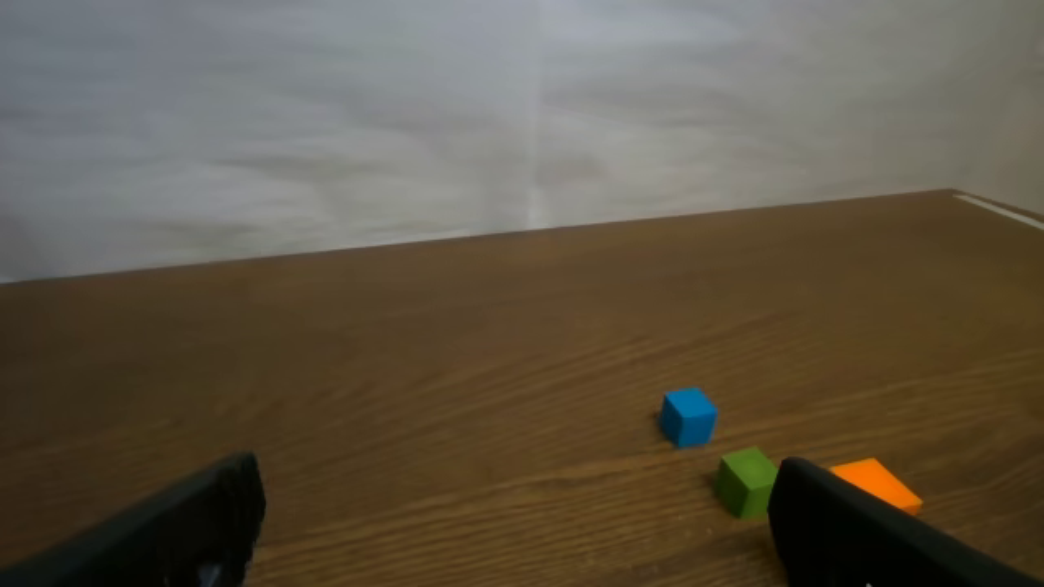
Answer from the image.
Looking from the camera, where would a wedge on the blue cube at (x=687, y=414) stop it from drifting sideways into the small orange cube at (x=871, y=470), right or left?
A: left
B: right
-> B
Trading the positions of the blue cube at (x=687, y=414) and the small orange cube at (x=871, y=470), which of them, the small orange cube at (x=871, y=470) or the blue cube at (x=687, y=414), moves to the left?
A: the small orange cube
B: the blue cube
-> A
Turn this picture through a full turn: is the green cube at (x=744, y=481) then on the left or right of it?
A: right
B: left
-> A
